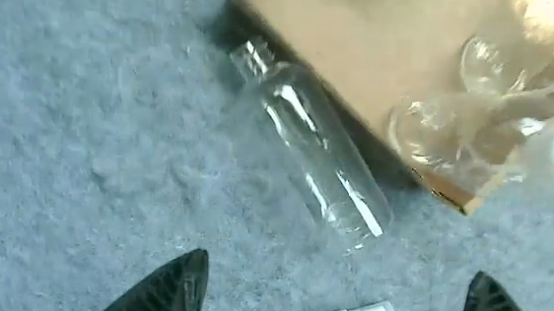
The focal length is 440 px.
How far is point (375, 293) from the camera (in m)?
0.252
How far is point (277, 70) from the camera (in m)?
0.228
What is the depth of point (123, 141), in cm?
23.1
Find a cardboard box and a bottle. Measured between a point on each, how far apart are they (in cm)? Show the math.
Cardboard box: at (380, 18), depth ≈ 22.4 cm
Bottle: at (342, 195), depth ≈ 24.1 cm
Gap across the image ≈ 9.1 cm
Depth gap = 24.1 - 22.4 = 1.7 cm
Straight-line distance = sqrt(gap across the image^2 + depth gap^2) = sqrt(9.1^2 + 1.7^2) = 9.3 cm
